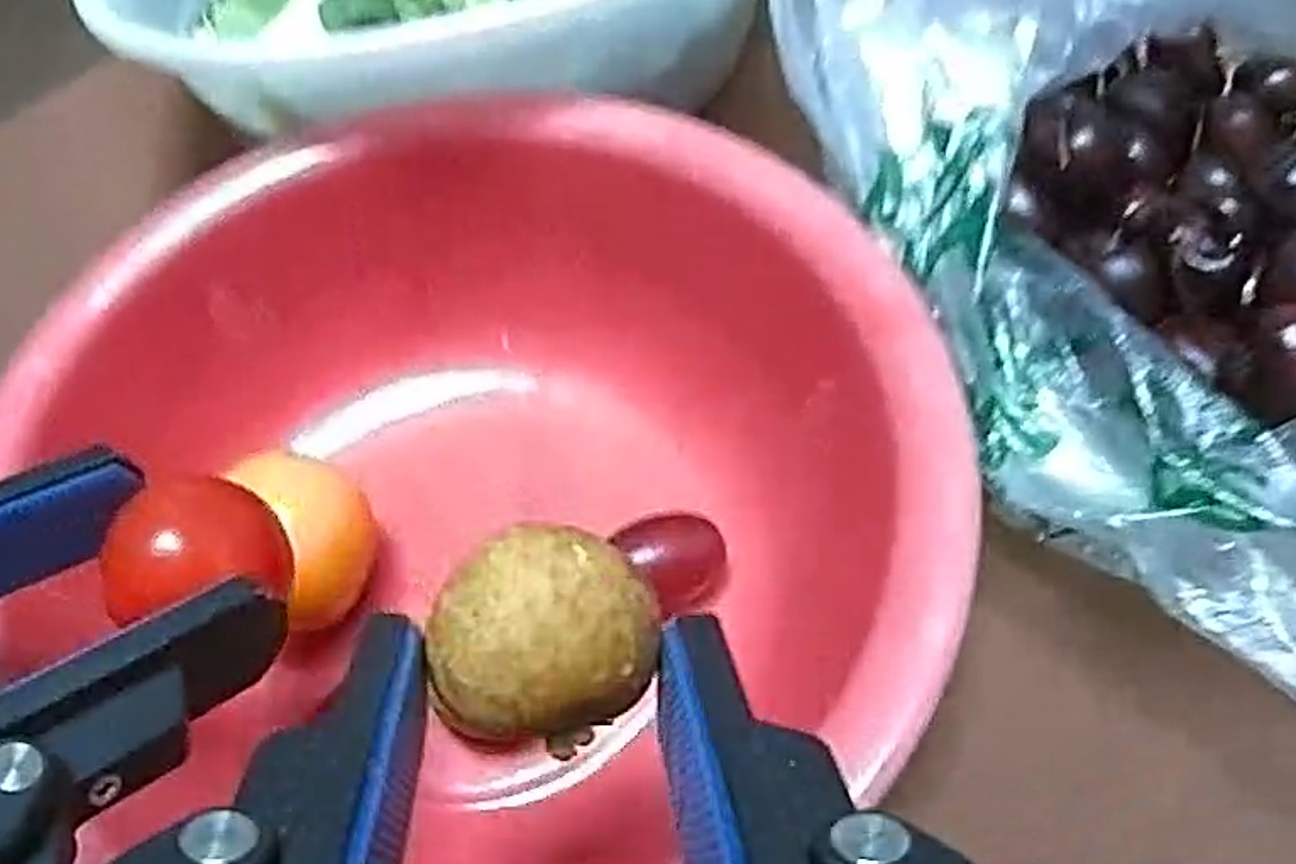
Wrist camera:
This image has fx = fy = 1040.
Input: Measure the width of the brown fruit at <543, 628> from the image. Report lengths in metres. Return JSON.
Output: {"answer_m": 0.028}
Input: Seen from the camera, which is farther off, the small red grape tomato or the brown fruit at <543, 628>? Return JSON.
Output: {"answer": "small red grape tomato"}
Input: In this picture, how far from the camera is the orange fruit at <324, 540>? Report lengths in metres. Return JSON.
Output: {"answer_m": 0.205}
